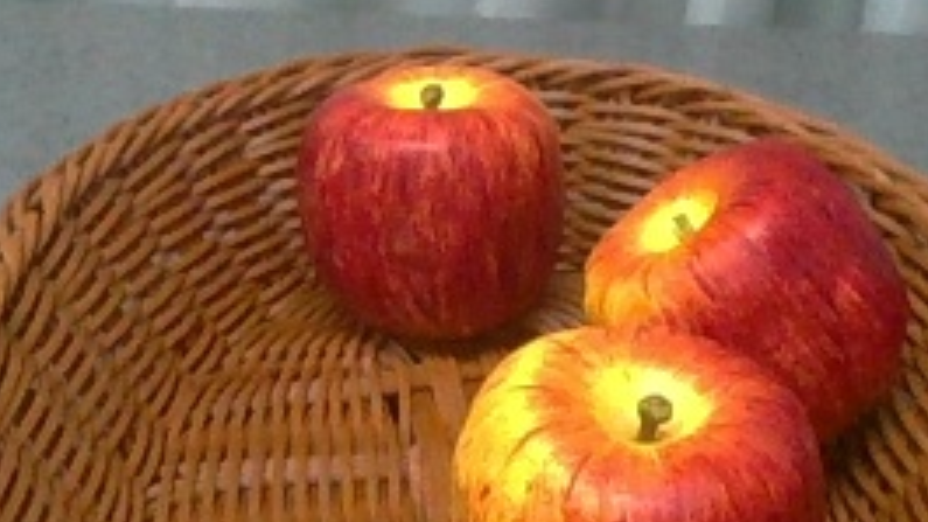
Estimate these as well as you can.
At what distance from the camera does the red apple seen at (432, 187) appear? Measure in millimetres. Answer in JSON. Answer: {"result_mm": 340}
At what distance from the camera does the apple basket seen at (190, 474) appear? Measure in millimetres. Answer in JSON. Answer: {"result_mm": 334}
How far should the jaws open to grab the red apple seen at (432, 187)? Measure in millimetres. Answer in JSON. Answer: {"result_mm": 67}
